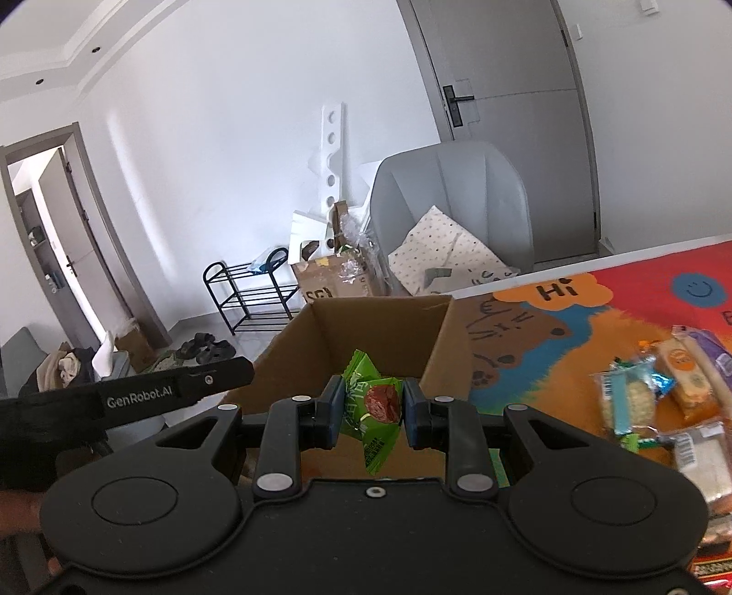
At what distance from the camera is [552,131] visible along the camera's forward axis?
1.521m

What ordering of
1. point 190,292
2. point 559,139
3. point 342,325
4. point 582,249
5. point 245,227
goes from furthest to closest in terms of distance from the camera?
point 190,292 → point 245,227 → point 582,249 → point 559,139 → point 342,325

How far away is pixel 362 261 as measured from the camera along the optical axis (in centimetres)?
175.9

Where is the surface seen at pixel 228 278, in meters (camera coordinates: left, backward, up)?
(1.022, -2.227, 0.167)

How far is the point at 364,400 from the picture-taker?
12.3 cm

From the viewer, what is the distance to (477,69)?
143.0cm

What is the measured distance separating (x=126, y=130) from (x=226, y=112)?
36.92 inches

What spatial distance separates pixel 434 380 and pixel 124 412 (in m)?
0.181

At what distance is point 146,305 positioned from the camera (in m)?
2.279

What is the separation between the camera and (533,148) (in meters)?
1.592

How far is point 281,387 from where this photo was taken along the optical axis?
30.8 cm

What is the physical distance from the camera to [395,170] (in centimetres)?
101.0

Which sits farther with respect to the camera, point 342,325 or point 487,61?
point 487,61

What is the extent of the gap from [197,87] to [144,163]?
2.322 feet

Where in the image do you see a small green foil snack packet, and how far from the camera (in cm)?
(373, 403), 12.1 cm

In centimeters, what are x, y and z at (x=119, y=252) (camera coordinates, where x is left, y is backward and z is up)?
(196.6, -207.1, 38.5)

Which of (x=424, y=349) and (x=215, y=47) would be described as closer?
(x=424, y=349)

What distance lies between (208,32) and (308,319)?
2.230m

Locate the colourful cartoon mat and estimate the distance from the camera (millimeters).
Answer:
[595,330], 331 millimeters
